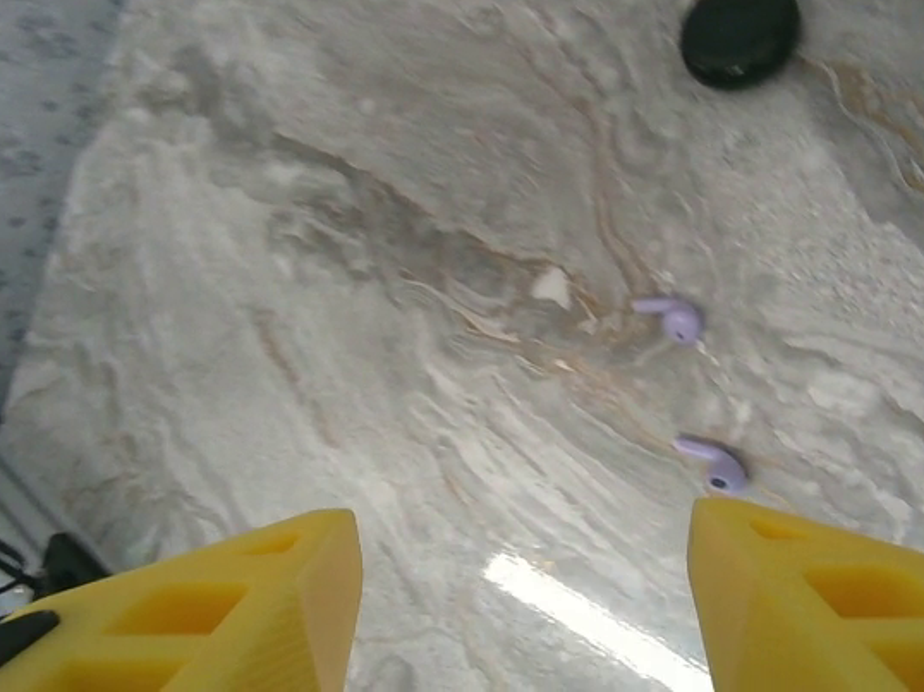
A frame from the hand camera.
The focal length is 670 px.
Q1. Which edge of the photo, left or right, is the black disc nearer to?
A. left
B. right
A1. B. right

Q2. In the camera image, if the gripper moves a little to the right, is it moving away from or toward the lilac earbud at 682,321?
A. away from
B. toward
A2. B. toward

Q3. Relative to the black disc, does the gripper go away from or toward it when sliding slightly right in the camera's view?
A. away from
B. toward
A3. B. toward

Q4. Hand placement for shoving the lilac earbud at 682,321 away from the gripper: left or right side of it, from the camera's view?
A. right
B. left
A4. B. left

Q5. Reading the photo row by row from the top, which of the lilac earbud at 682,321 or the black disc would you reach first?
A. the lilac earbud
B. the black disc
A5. B. the black disc

